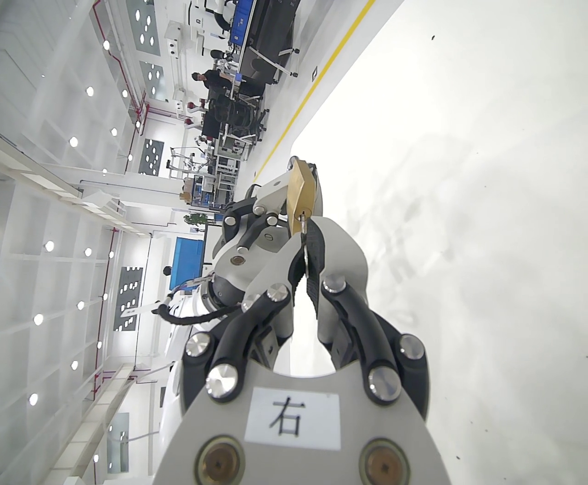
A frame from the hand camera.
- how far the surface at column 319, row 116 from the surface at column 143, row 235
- 690.5 centimetres
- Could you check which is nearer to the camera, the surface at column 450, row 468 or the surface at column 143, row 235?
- The surface at column 450, row 468
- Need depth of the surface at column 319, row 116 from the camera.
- 45.5 centimetres
